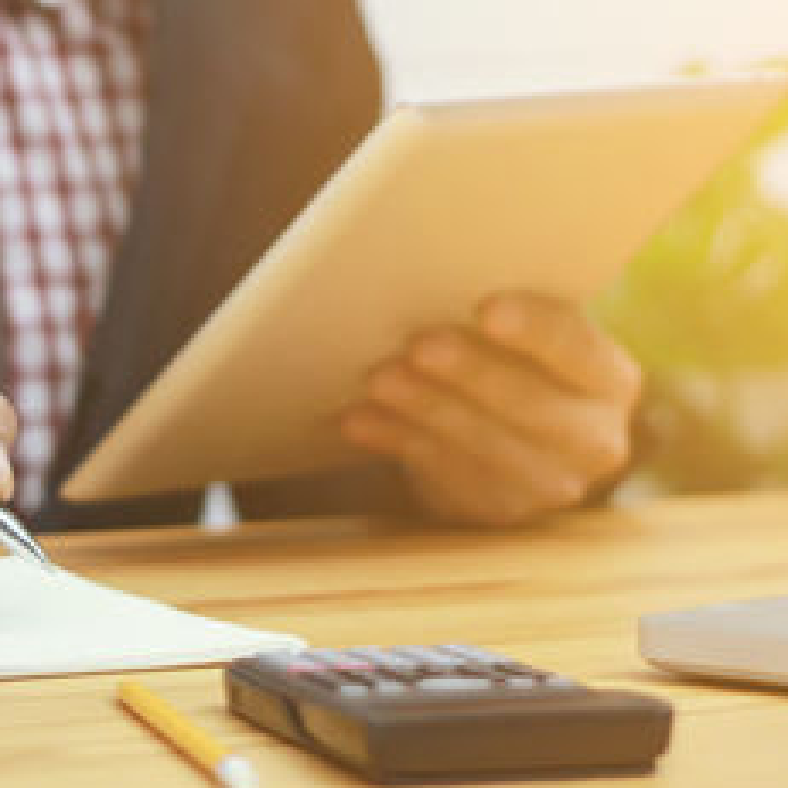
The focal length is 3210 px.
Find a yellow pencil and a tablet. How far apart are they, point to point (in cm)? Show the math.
Yellow pencil: pixel (189, 738), depth ≈ 84.5 cm
Tablet: pixel (417, 267), depth ≈ 120.9 cm
Gap across the image ≈ 17.0 cm
Depth gap = 120.9 - 84.5 = 36.4 cm
Straight-line distance = sqrt(gap across the image^2 + depth gap^2) = sqrt(17.0^2 + 36.4^2) = 40.2 cm
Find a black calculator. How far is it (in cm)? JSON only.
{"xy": [445, 714], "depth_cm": 80.9}
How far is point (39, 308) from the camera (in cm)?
155.5
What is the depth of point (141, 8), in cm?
161.4
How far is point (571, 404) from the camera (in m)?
1.332
